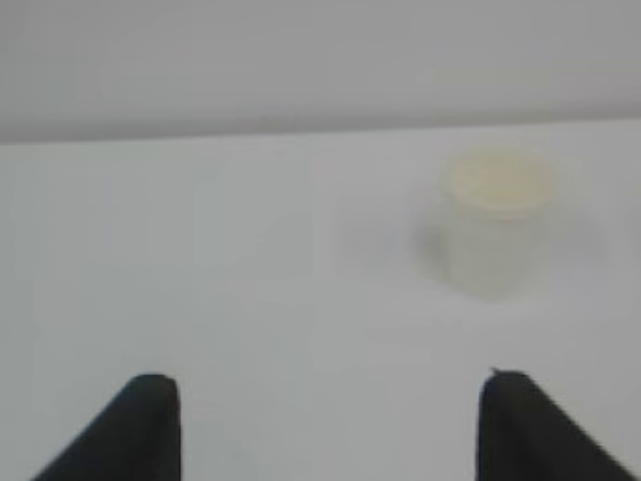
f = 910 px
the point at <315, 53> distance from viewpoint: 77.3 cm
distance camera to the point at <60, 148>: 78.7 cm
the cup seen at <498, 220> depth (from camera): 56.9 cm
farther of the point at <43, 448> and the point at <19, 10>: the point at <19, 10>
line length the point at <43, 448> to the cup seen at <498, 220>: 30.5 cm
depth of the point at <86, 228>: 70.1 cm
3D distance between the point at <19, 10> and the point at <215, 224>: 24.6 cm
